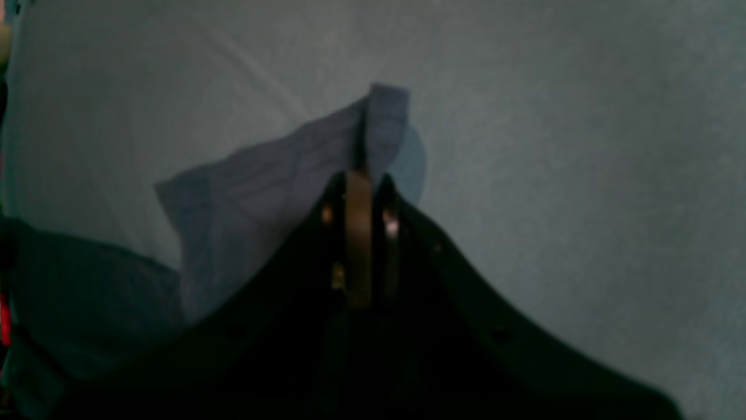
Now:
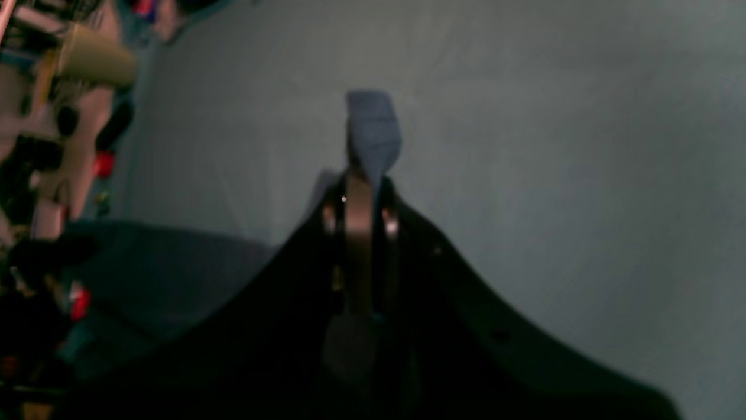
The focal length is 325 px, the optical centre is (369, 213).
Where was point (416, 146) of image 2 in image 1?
[323, 58]
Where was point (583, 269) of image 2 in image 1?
[618, 227]
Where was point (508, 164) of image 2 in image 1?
[473, 62]
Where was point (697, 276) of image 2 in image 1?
out of view
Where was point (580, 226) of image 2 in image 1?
[608, 153]
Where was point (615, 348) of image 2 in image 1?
[680, 356]
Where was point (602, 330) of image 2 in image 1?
[657, 328]
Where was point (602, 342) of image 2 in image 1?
[657, 347]
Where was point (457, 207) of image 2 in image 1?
[398, 150]
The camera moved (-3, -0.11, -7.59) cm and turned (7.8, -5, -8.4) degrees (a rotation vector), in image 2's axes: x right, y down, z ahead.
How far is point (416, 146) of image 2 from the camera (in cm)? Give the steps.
Same point in image 1: (323, 58)
Lens distortion: small
Corrected for the turn = (323, 58) rotated by (-7.8, 5, 8.4) degrees = (372, 107)
Shift in x = 372 - 416 = -44 px
Pixels from centre = 372 - 369 = 3 px
Depth = (focal length * move right - pixels from centre * move ahead) / shift = (325 * (-3) - 3 * (-7.59)) / (-44) = (-975 - (-22.77)) / (-44) = -952.23 / (-44) = 21.6 cm
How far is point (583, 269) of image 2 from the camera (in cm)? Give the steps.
Same point in image 1: (618, 227)
Lens distortion: small
Corrected for the turn = (618, 227) rotated by (-7.8, 5, 8.4) degrees = (665, 317)
Shift in x = 665 - 583 = 82 px
Pixels from centre = 665 - 369 = 296 px
Depth = (focal length * move right - pixels from centre * move ahead) / shift = (325 * (-3) - 296 * (-7.59)) / 82 = (-975 - (-2246.64)) / 82 = 1271.64 / 82 = 15.5 cm
